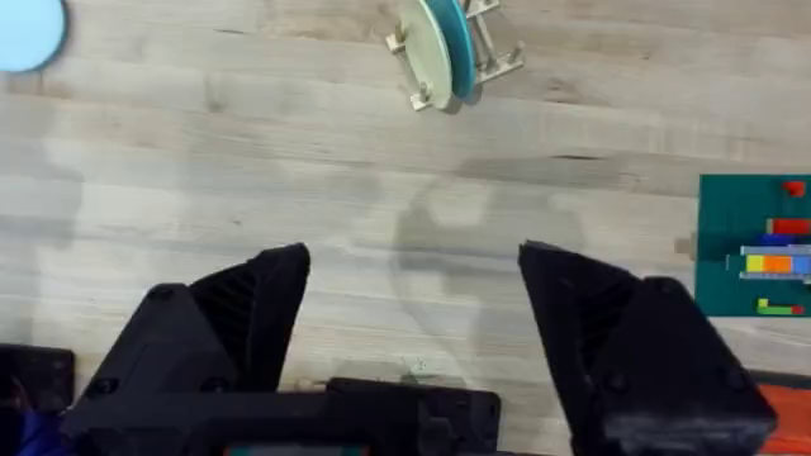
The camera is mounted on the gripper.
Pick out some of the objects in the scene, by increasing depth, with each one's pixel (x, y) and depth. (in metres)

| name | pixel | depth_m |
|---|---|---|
| light blue plate | [464, 62] | 0.409 |
| beige plate | [425, 44] | 0.447 |
| light blue plate | [32, 32] | 0.510 |
| green building block baseplate | [738, 213] | 0.515 |

